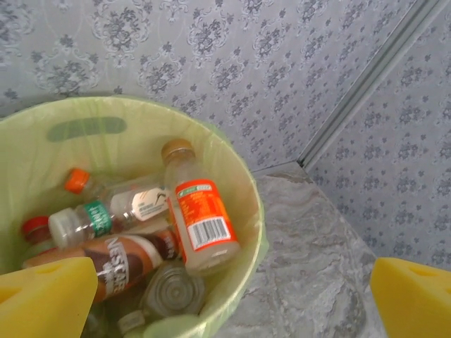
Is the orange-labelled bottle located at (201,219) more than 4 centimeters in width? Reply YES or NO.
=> YES.
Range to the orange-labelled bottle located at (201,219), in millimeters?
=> 270 millimeters.
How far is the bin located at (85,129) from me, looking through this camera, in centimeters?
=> 32.2 centimeters.
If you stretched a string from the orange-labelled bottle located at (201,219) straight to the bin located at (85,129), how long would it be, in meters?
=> 0.178 meters.
